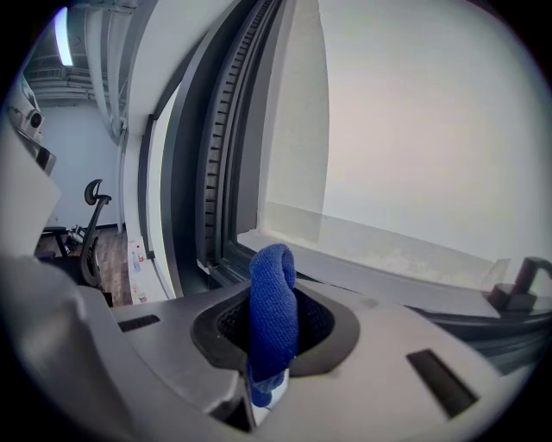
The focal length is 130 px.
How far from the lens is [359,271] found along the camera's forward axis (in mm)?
118

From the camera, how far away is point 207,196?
5.22 inches

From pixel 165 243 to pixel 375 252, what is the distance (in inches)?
11.35

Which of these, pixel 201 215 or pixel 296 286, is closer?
pixel 296 286

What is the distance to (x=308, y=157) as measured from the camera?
0.148m

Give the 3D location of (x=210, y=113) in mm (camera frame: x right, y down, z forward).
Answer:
(-78, -120, 116)

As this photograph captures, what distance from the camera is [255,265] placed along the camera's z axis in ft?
0.277

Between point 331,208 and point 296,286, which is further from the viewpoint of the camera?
point 331,208

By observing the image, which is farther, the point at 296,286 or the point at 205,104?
the point at 205,104

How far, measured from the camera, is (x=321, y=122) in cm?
13.3

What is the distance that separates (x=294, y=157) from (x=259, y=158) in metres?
0.046

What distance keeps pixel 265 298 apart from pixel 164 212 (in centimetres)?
18.2

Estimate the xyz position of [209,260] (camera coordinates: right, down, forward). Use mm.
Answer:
(-87, 54, 148)

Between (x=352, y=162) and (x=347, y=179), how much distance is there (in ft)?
0.062

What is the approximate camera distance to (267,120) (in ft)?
0.523

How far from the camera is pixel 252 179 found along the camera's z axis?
162 mm

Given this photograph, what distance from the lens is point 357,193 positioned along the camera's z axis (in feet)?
0.410

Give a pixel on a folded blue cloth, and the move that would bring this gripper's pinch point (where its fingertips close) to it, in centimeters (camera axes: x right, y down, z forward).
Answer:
(272, 307), offset (0.4, -0.6, -4.7)
